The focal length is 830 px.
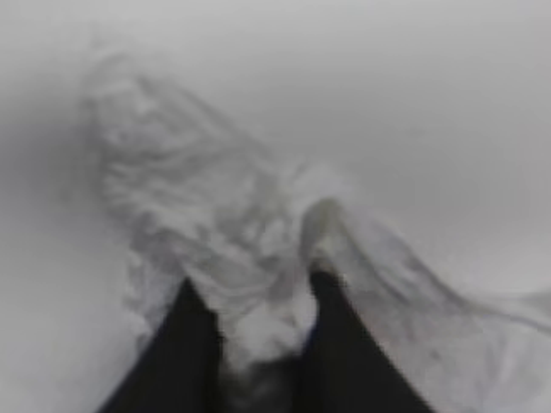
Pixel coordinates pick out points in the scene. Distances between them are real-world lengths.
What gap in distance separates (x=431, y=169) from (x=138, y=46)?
4.3 centimetres

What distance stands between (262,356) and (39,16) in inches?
2.15

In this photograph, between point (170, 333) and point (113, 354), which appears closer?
point (170, 333)

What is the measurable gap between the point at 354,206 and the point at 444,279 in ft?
0.050

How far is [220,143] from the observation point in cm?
11.0

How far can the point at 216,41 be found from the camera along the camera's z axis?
4.39 inches

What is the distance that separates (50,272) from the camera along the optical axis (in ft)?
0.401

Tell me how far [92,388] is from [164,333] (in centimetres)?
3.2

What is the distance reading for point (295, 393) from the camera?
0.112 meters

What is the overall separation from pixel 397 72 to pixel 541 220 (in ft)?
0.096

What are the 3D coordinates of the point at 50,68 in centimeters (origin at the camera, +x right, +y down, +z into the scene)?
(-3.1, -1.9, 11.5)

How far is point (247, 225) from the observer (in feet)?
0.357

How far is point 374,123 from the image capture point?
0.114 meters

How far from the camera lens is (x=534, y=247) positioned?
118 mm

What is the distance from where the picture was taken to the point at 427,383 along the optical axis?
113 millimetres

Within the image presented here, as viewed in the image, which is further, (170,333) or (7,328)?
(7,328)

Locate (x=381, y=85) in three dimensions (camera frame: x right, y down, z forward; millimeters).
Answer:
(15, -16, 113)

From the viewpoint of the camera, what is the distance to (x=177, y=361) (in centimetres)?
9.4

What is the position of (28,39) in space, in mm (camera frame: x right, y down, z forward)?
(-34, -23, 114)

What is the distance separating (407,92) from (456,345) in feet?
0.114
